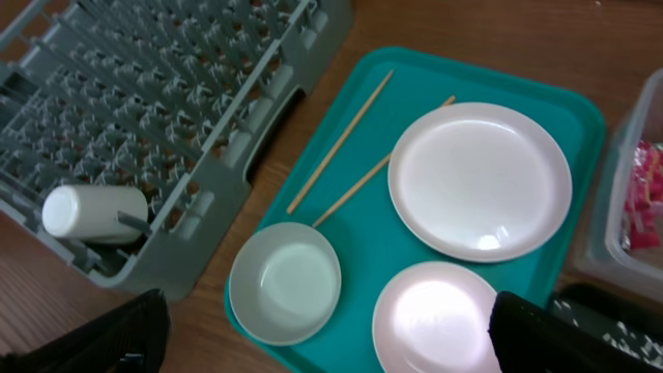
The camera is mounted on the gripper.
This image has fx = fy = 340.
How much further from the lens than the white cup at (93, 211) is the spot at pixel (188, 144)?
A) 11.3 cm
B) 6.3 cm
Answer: A
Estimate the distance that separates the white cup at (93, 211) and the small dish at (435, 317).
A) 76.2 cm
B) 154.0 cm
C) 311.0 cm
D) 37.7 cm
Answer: D
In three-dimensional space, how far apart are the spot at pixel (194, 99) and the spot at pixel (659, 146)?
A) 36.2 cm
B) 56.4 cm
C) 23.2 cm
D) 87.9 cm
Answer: B
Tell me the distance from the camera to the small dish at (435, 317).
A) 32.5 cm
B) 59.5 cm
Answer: A
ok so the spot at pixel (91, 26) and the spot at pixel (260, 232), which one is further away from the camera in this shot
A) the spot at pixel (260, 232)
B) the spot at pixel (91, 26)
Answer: B
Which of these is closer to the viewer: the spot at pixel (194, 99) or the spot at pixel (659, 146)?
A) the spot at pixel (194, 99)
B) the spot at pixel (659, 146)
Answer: B
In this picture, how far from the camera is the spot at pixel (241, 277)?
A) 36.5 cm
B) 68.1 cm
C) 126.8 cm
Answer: A
